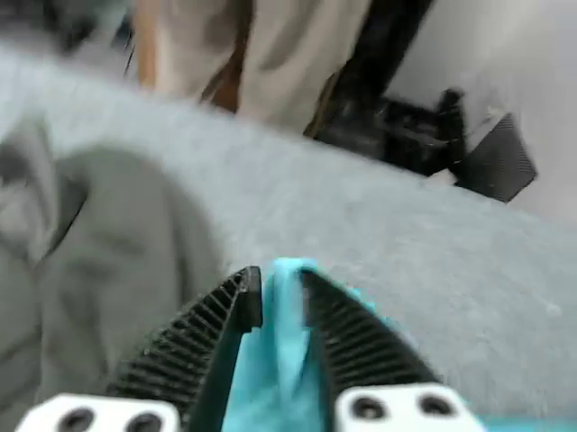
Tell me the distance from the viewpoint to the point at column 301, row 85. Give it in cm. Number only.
63.2
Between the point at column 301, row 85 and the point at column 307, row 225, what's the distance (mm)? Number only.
375
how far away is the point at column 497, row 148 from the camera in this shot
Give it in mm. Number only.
1007
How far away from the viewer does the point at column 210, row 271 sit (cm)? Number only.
28.0
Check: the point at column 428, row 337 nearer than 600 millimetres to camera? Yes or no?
yes
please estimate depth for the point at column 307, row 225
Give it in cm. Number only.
31.9
